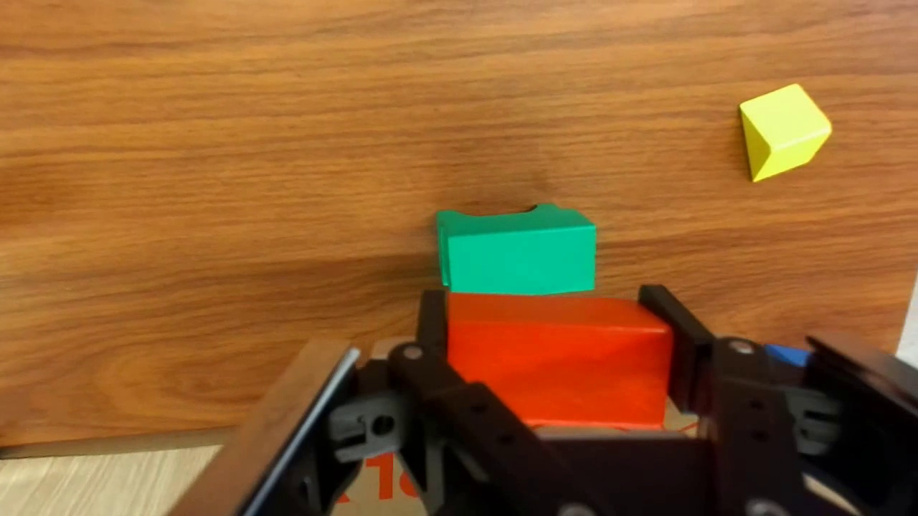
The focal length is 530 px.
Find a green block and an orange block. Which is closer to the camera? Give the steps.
Green block: at (518, 253), depth ≈ 19.8 cm
Orange block: at (569, 355), depth ≈ 14.2 cm
Depths: 14.2 < 19.8
Answer: orange block
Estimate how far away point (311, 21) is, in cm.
23.0
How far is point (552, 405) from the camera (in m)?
0.144
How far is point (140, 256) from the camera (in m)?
0.259
